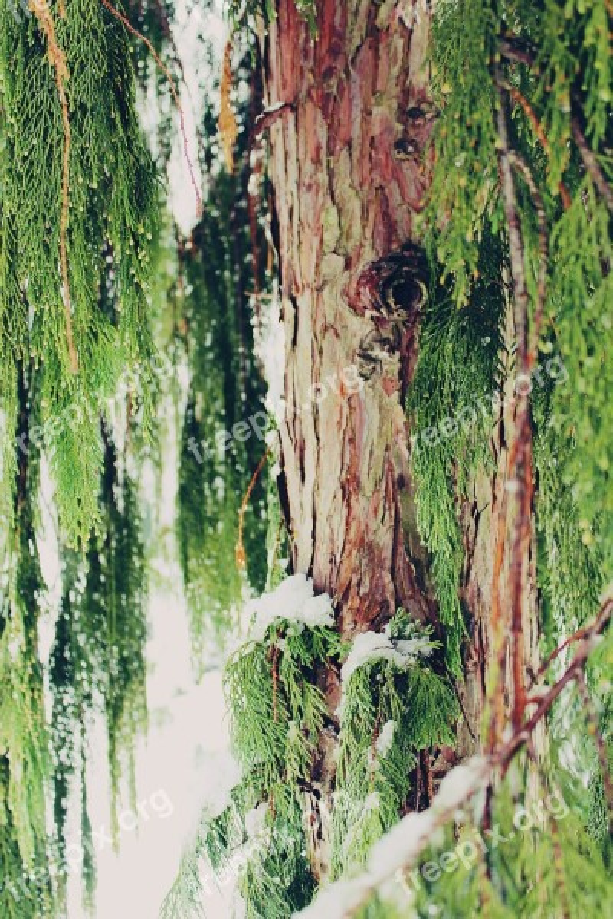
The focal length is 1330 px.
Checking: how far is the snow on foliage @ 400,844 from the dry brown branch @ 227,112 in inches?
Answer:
The estimated distance from the dry brown branch @ 227,112 to the snow on foliage @ 400,844 is 27.8 in.
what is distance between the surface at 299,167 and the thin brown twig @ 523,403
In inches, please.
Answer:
The thin brown twig @ 523,403 lies at a distance from the surface at 299,167 of about 17.4 in.
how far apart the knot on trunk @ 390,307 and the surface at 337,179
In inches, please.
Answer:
The real-world distance between the knot on trunk @ 390,307 and the surface at 337,179 is approximately 5.3 in.
